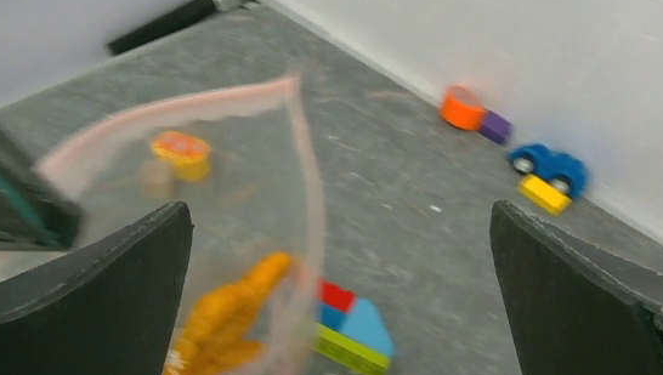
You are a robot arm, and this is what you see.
the spot at pixel [32, 301] distance from viewpoint:
8.1 cm
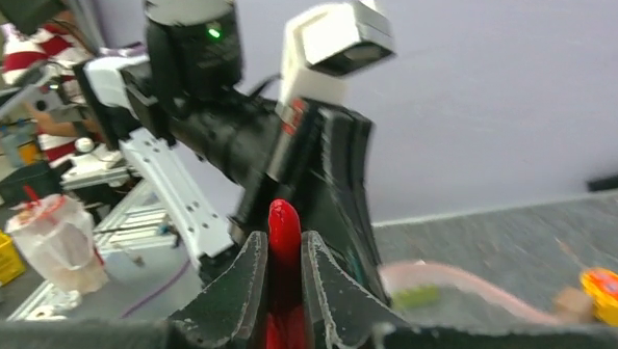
the spot at pixel [340, 157] distance from viewpoint:
26.6 cm
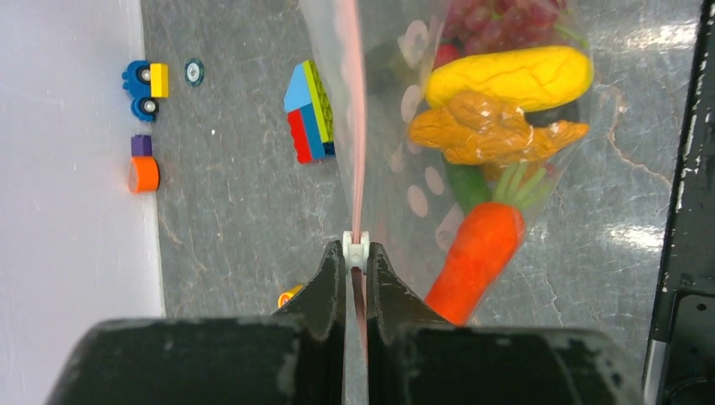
the spot at pixel [18, 92] distance from viewpoint:
48.3 cm
